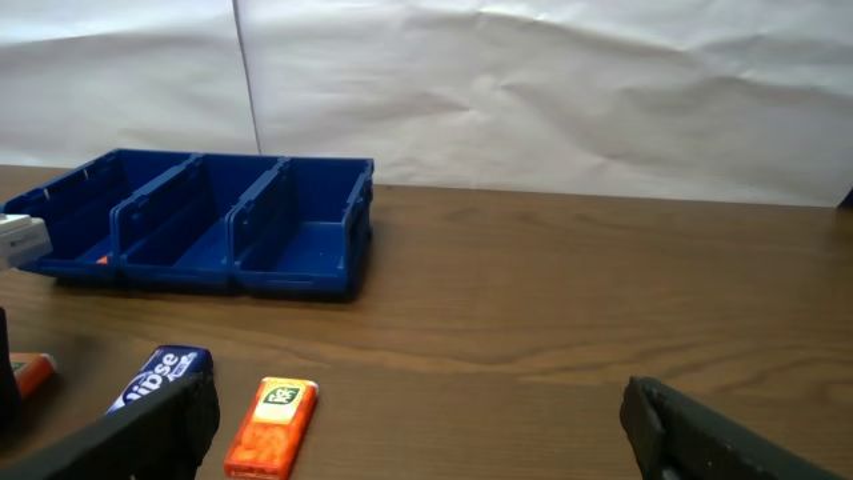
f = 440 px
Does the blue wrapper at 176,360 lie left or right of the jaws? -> Left, as far as I can tell.
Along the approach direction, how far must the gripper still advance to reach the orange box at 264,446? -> 3.6 inches ahead.
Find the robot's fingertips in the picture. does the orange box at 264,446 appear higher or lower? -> The orange box at 264,446 is lower in the picture.
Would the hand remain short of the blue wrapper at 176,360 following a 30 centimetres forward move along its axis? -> no
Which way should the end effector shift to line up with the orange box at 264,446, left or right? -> Left for the orange box at 264,446.
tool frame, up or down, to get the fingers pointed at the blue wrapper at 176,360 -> You'd move down.
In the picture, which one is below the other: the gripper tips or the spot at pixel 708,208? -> In the picture, the gripper tips are below the spot at pixel 708,208.
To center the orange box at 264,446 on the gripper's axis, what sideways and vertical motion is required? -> Shift 3.7 inches to the left and 5.8 inches down.
